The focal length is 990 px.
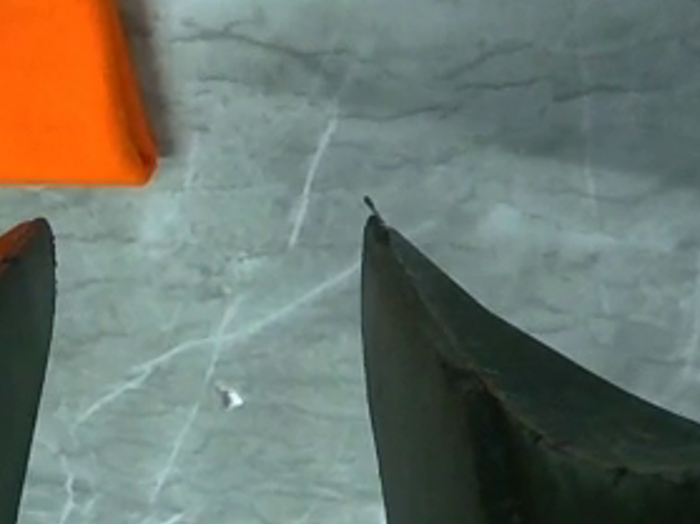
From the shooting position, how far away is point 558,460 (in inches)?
2.61

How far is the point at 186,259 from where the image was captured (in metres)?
0.202

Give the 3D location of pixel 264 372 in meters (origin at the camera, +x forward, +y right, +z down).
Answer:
(0.218, -0.019, 0.023)

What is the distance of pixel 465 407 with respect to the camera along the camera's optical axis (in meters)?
0.085

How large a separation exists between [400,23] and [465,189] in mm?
34

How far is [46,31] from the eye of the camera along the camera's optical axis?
162 millimetres

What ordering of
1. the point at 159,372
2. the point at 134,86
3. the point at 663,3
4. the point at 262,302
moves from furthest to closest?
the point at 159,372
the point at 262,302
the point at 134,86
the point at 663,3

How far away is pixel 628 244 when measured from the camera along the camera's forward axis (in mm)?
178

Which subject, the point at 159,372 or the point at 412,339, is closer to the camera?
the point at 412,339

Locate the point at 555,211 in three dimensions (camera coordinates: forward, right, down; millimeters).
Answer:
(177, 35, -9)

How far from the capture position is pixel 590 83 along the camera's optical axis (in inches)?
6.31

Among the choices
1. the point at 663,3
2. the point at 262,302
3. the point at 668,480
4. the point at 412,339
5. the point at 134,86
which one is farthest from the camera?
the point at 262,302

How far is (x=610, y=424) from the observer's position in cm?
8.0

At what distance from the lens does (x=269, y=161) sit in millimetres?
182

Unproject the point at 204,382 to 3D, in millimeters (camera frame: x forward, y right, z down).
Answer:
(224, -33, 27)

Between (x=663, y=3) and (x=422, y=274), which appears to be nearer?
(x=422, y=274)

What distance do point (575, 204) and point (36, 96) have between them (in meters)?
0.097

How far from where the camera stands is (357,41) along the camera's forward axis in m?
0.163

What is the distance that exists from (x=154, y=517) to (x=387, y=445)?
153mm

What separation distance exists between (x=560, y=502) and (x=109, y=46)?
12.7 cm

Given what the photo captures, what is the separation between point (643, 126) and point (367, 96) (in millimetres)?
45

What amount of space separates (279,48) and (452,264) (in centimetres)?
5.3

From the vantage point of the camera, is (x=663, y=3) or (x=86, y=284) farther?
(x=86, y=284)
